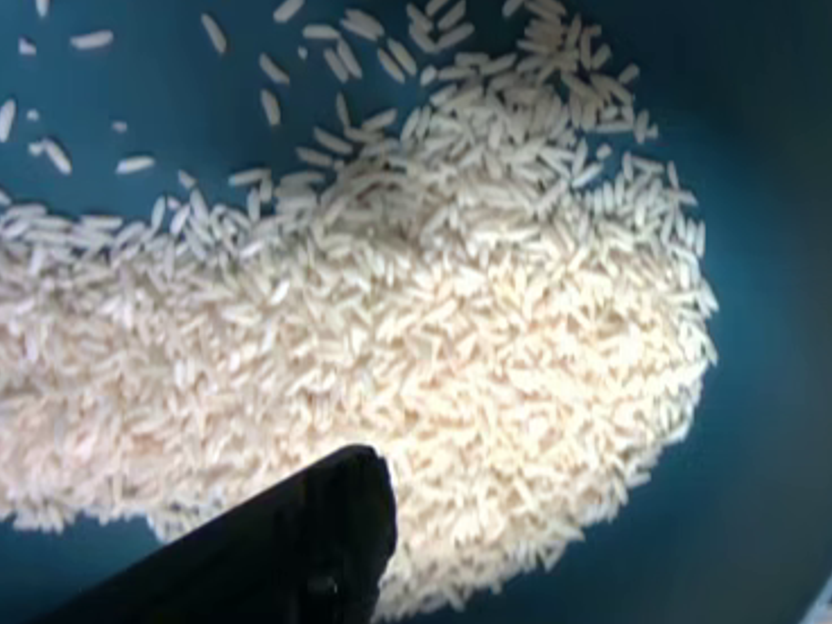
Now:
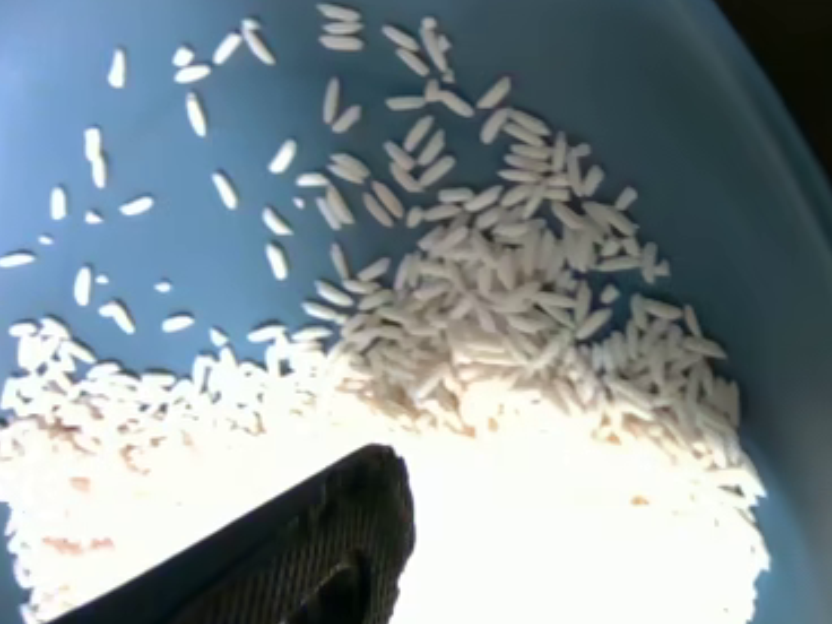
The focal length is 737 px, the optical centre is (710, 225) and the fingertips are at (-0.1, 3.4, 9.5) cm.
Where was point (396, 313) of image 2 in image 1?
[402, 160]
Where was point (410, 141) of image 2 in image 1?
[431, 6]
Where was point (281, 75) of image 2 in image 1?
out of view
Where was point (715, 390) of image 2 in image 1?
[685, 229]
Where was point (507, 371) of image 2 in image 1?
[509, 213]
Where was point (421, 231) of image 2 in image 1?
[433, 88]
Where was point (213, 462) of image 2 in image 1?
[175, 302]
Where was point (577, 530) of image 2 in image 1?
[561, 343]
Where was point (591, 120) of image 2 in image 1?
[611, 5]
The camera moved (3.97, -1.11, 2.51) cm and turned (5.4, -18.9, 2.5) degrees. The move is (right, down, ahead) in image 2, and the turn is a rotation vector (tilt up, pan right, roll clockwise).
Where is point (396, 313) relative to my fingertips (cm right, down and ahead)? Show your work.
In image 1: (402, 160)
Lens distortion: small
With the camera's turn undone = (402, 160) rotated by (-5.4, 18.9, -2.5) degrees = (661, 240)
Parallax in x = 661 − 396 = 265 px
Pixels from centre = 661 − 710 = -49 px
Depth = (focal length × move right − pixels from centre × move ahead) / parallax = (737 × 3.97 − (-49) × 2.51) / 265 = (2925.89 − (-122.99)) / 265 = 3048.88 / 265 = 11.5 cm
Right of the camera = (x − centre x) × depth / focal length = (396 − 710) × 11.5 / 737 = -4.9 cm
Down from the camera = (y − centre y) × depth / focal length = (313 − 225) × 11.5 / 737 = 1.4 cm
From the fingertips = (right, down, depth) − fingertips = (-4.9, 1.4, 11.5) − (-0.1, 3.4, 9.5) = (-4.8, -2.0, 2.0) cm
If I closed now, would that point be between the fingertips? no
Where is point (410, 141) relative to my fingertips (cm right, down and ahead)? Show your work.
In image 1: (431, 6)
Lens distortion: small
With the camera's turn undone = (431, 6) rotated by (-5.4, 18.9, -2.5) degrees = (683, 98)
Parallax in x = 683 − 410 = 273 px
Pixels from centre = 683 − 710 = -27 px
Depth = (focal length × move right − pixels from centre × move ahead) / parallax = (737 × 3.97 − (-27) × 2.51) / 273 = (2925.89 − (-67.77)) / 273 = 2993.66 / 273 = 11.0 cm
Right of the camera = (x − centre x) × depth / focal length = (410 − 710) × 11.0 / 737 = -4.5 cm
Down from the camera = (y − centre y) × depth / focal length = (141 − 225) × 11.0 / 737 = -1.3 cm
From the fingertips = (right, down, depth) − fingertips = (-4.5, -1.3, 11.0) − (-0.1, 3.4, 9.5) = (-4.4, -4.7, 1.5) cm
If I closed now, would that point be between the fingertips? no
